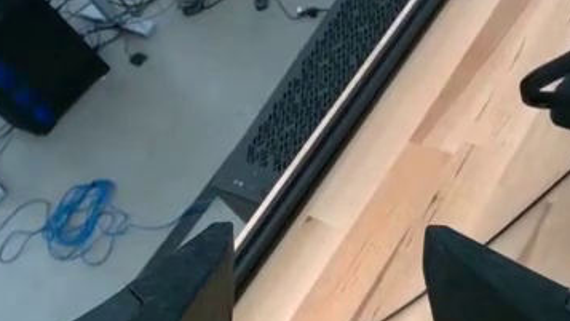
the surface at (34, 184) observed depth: 85.9 inches
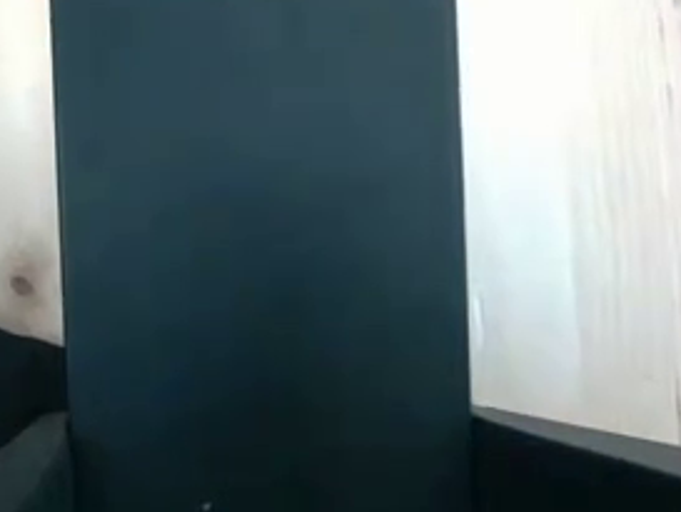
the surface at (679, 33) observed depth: 5.8 inches
